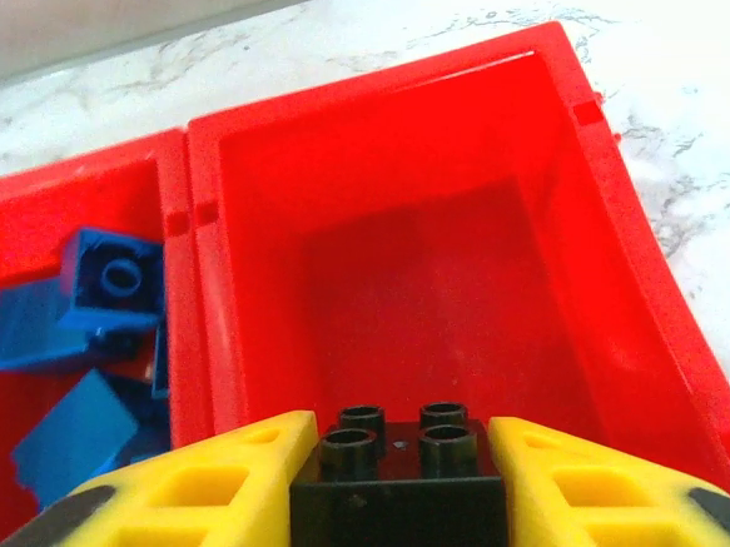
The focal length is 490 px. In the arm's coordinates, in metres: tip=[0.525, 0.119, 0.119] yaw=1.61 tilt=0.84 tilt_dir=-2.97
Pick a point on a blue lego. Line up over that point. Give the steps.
Blue lego: pixel (113, 272)
Where the gripper would land: (403, 440)
Error right in the image: about -0.116 m
Error up in the image: about 0.059 m
Image right, in the arm's axes = (cos(yaw), sin(yaw)) = (cos(1.61), sin(1.61)) = (-0.039, 0.999)
Image up, in the arm's axes = (-sin(yaw), cos(yaw)) = (-0.999, -0.039)
Move = error right * image right + error up * image up = -0.116 * (-0.039, 0.999) + 0.059 * (-0.999, -0.039) = (-0.054, -0.118) m
Target = tip + move = (0.525, 0.119) + (-0.054, -0.118) = (0.471, 0.001) m
Distance to move = sqrt((-0.054)^2 + (-0.118)^2) = 0.130 m
Already lined up (within 0.02 m)? 0.130 >= 0.02, so no
